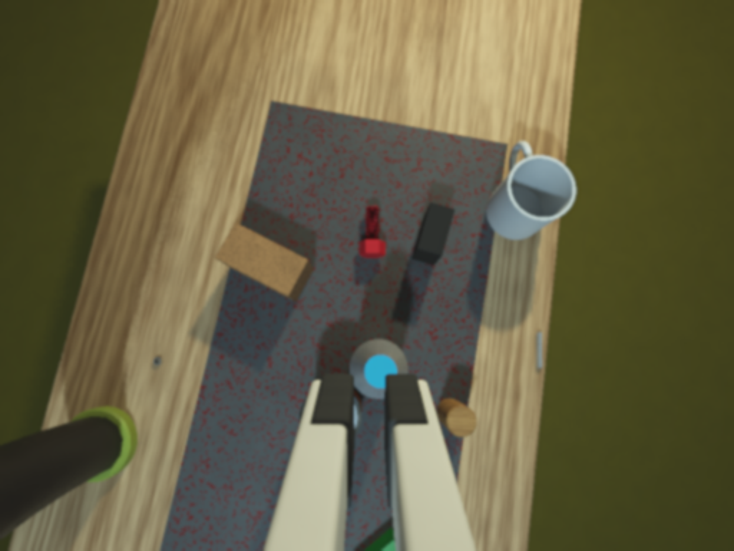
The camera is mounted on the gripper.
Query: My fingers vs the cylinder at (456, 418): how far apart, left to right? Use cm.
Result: Right 10.2 cm
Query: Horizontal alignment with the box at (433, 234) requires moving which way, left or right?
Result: Right
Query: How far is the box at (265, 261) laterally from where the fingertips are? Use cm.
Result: Left 12.8 cm
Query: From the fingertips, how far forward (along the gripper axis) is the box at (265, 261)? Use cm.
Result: Around 41.6 cm
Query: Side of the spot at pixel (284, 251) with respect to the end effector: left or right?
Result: Left
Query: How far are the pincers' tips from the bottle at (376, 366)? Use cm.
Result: Around 27.6 cm
